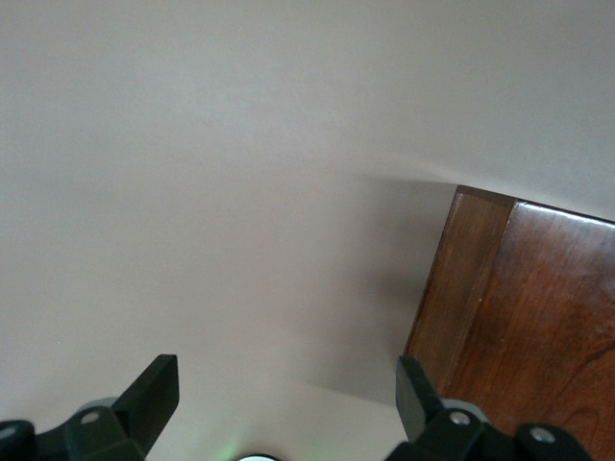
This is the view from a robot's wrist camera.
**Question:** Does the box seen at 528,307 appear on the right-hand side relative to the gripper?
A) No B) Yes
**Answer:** B

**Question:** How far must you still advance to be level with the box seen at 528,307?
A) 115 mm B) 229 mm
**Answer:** B

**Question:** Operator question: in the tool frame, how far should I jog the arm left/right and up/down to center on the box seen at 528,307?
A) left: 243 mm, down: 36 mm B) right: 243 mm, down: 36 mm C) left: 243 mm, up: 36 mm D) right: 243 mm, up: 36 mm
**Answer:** B

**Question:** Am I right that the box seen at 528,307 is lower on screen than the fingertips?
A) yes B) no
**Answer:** B

